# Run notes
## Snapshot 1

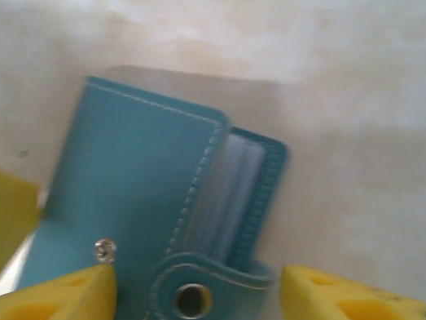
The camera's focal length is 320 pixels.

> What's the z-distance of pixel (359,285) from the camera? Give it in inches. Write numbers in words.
Three inches.
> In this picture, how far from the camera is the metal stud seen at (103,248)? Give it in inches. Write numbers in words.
Four inches.
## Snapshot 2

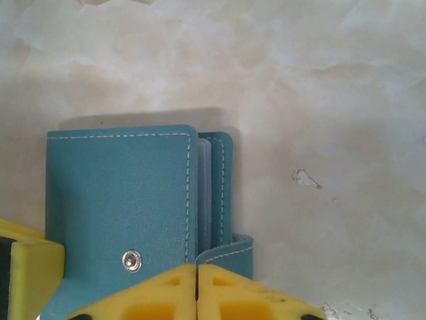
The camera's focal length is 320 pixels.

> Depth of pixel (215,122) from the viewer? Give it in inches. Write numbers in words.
Five inches.
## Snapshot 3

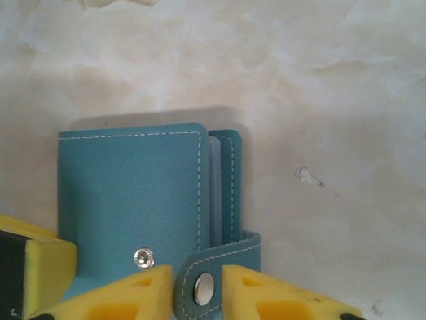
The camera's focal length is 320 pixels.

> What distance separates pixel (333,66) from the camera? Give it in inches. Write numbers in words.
Five inches.
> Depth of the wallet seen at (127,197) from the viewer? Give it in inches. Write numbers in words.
Five inches.
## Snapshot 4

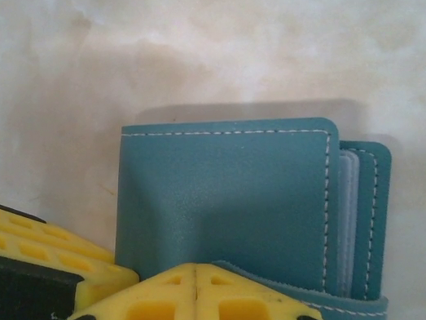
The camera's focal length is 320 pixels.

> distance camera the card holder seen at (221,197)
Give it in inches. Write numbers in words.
Four inches.
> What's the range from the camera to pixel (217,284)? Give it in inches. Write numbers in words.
Three inches.
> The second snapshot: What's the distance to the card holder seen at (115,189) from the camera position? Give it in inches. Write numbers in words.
Five inches.
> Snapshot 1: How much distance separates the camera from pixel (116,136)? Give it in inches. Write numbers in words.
Four inches.
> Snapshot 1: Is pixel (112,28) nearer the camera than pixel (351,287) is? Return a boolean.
False
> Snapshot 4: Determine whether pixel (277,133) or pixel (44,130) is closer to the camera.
Pixel (277,133).
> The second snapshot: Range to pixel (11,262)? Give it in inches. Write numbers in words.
Four inches.
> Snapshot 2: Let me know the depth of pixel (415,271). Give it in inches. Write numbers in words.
Five inches.
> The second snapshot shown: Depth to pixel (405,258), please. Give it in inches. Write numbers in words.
Five inches.
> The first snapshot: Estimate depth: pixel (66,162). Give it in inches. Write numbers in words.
Five inches.
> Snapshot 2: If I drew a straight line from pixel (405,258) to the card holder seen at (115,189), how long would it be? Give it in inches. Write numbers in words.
Five inches.
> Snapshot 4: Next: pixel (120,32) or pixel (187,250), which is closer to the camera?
Pixel (187,250).
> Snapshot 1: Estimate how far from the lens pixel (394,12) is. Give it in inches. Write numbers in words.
Four inches.
